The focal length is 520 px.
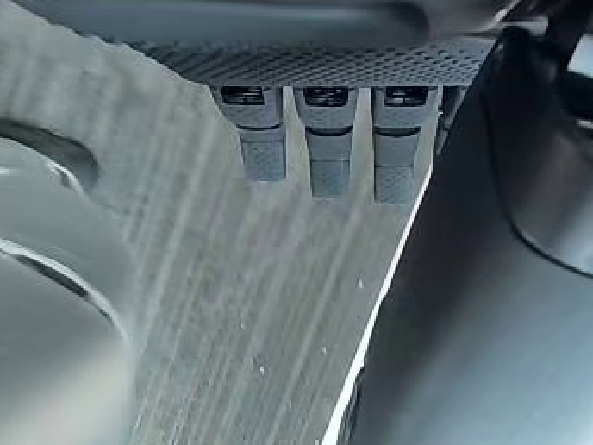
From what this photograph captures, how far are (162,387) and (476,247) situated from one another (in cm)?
72.8

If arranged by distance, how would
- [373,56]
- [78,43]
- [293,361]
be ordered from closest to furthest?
[373,56], [78,43], [293,361]

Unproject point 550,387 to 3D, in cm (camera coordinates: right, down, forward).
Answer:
(2.9, 1.9, 5.9)

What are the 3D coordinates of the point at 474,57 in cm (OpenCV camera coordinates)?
(3.2, -3.0, 9.1)

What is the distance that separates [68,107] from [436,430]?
21.76 inches

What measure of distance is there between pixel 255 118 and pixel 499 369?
100mm

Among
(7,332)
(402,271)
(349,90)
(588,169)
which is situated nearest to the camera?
(588,169)

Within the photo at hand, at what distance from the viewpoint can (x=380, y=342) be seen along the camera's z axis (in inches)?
2.85

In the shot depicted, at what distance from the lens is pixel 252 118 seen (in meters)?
0.141

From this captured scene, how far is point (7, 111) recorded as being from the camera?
0.527 m

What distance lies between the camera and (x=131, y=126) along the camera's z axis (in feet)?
1.884

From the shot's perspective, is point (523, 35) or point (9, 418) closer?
point (523, 35)

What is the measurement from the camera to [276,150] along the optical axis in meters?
0.161

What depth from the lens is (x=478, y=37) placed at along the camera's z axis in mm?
81

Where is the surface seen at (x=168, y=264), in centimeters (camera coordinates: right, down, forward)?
(-15.1, 4.9, 65.7)

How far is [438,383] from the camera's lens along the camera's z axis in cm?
6.3

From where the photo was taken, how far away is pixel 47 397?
19.2 centimetres

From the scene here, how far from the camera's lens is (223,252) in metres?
0.679

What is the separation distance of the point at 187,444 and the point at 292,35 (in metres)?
0.801

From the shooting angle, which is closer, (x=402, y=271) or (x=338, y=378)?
(x=402, y=271)

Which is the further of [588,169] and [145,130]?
[145,130]

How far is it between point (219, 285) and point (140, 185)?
0.171m

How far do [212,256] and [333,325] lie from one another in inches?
9.34
